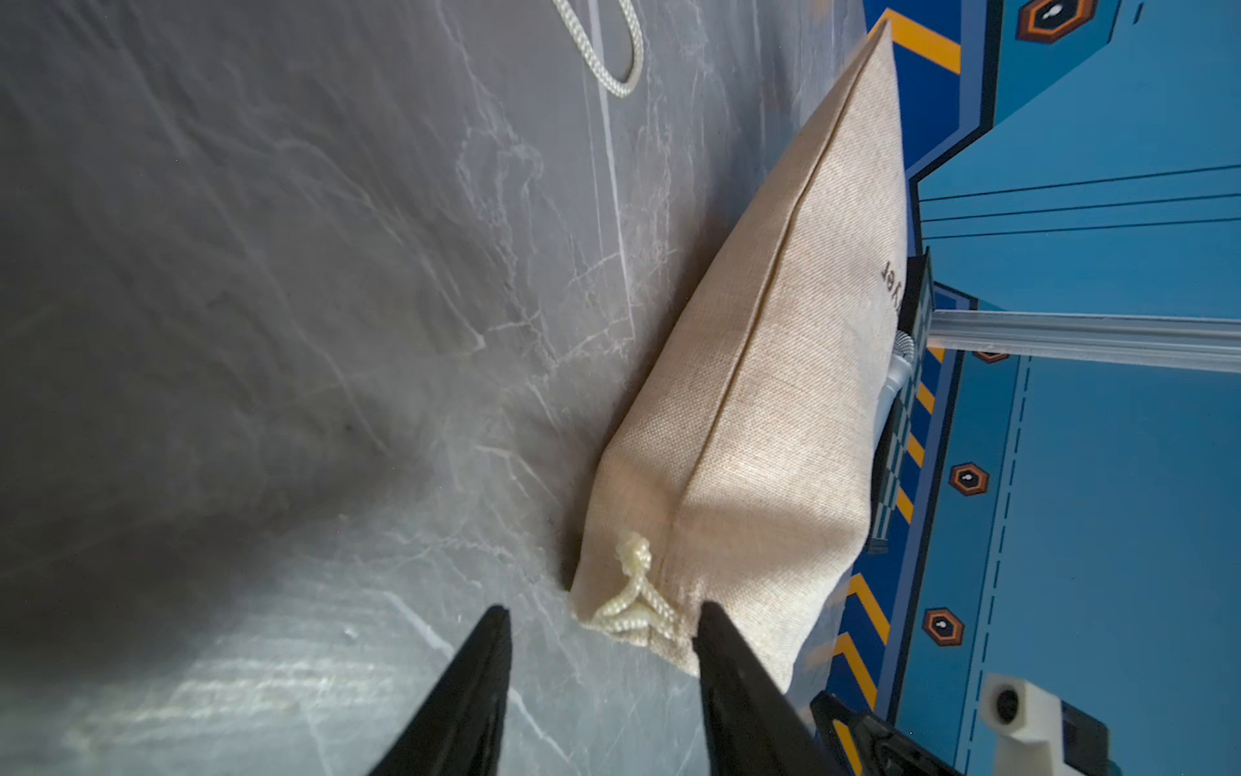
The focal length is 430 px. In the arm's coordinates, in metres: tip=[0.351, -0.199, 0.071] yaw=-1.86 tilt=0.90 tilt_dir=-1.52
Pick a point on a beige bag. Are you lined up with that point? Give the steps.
Beige bag: at (734, 467)
Where the gripper would land if lowered straight down: (470, 538)
Error right in the image ≈ 0.078 m
Error up in the image ≈ 0.009 m
Image right, in the arm's axes = (cos(yaw), sin(yaw)) = (cos(-1.86), sin(-1.86)) = (-0.285, -0.958)
Image up, in the arm's axes = (-sin(yaw), cos(yaw)) = (0.958, -0.285)
Move = error right × image right + error up × image up = 0.078 × (-0.285, -0.958) + 0.009 × (0.958, -0.285) = (-0.014, -0.077) m
Target = tip + move = (0.351, -0.199) + (-0.014, -0.077) = (0.337, -0.276) m
Distance to move = √((-0.014)² + (-0.077)²) = 0.078 m
Lined up (within 0.02 m)? 0.078 ≥ 0.02, so no
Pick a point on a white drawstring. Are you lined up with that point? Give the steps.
White drawstring: at (622, 90)
Where the gripper would land if lowered straight down: (470, 538)
Error right in the image ≈ 0.065 m
Error up in the image ≈ 0.129 m
Image right, in the arm's axes = (cos(yaw), sin(yaw)) = (cos(-1.86), sin(-1.86)) = (-0.285, -0.958)
Image up, in the arm's axes = (-sin(yaw), cos(yaw)) = (0.958, -0.285)
Move = error right × image right + error up × image up = 0.065 × (-0.285, -0.958) + 0.129 × (0.958, -0.285) = (0.105, -0.099) m
Target = tip + move = (0.351, -0.199) + (0.105, -0.099) = (0.456, -0.298) m
Distance to move = √(0.105² + (-0.099)²) = 0.144 m
Lined up (within 0.02 m)? 0.144 ≥ 0.02, so no
